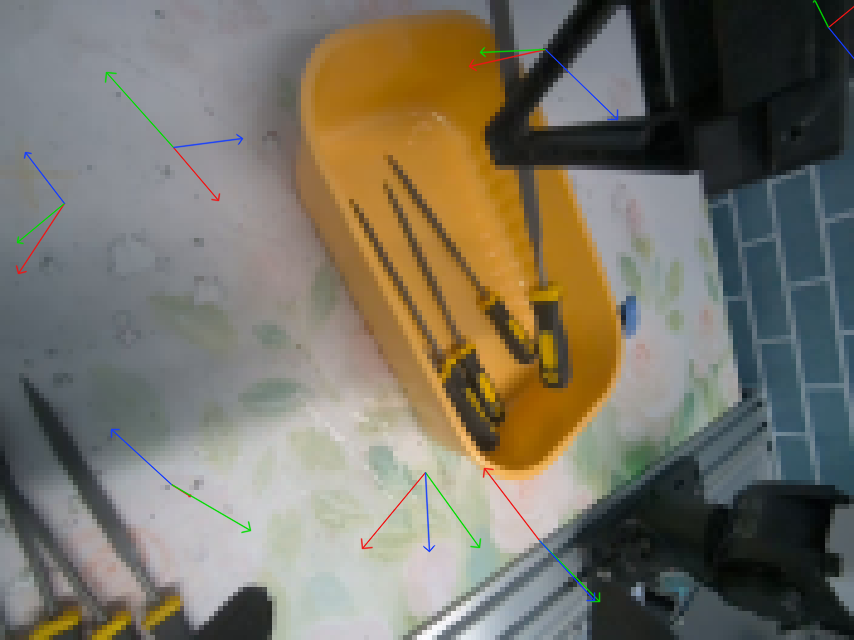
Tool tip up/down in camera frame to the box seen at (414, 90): Up.
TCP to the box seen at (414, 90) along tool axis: 24.2 centimeters.
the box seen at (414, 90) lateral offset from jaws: Left: 1.1 centimeters.
